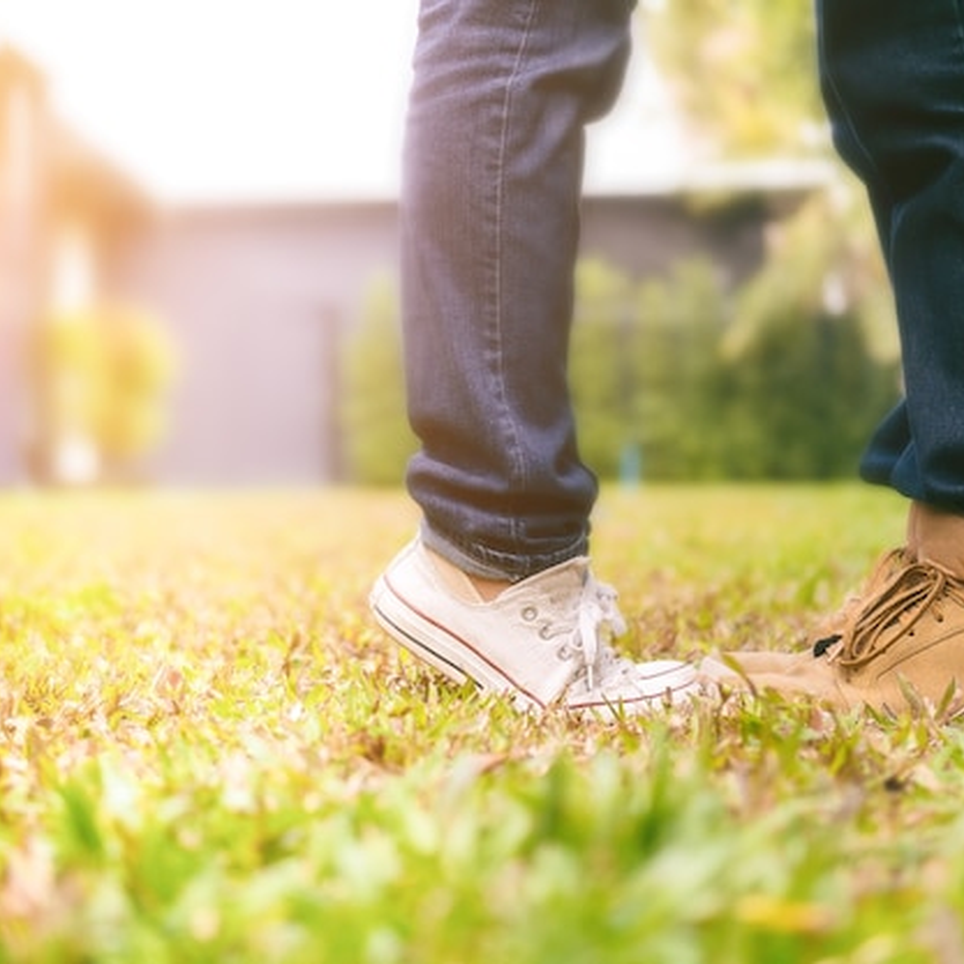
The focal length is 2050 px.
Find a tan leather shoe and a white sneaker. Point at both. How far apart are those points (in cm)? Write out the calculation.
Tan leather shoe: pixel (918, 653), depth ≈ 146.2 cm
White sneaker: pixel (525, 636), depth ≈ 145.6 cm
Gap across the image ≈ 28.1 cm
Depth gap = 146.2 - 145.6 = 0.6 cm
Distance = √(gap across the image² + depth gap²) = √(28.1² + 0.6²) = 28.1 cm
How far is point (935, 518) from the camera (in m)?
1.48
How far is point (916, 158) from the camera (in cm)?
145.4
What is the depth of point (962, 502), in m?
1.44
